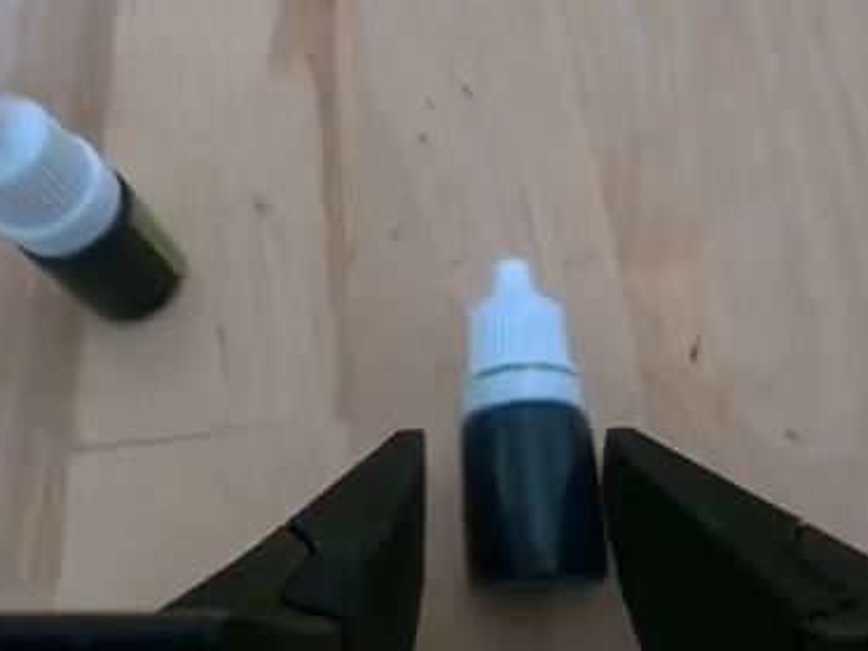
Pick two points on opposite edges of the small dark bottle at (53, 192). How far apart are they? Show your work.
Actual size ≈ 1.7 cm
Edges: (9, 237), (95, 151)
Size in the image = √((95 − 9)² + (237 − 151)²) = 122 px
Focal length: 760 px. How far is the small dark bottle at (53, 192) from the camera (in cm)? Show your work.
Distance from the camera = focal length × actual size ÷ size in the image = 760 × 1.7 ÷ 122 = 10.6 cm
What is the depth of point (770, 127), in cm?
13.9
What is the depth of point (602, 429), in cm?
12.0
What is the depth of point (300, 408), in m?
0.12
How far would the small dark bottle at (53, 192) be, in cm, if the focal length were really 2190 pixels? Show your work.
Distance from the camera = focal length × actual size ÷ size in the image = 2190 × 1.7 ÷ 122 = 30.5 cm
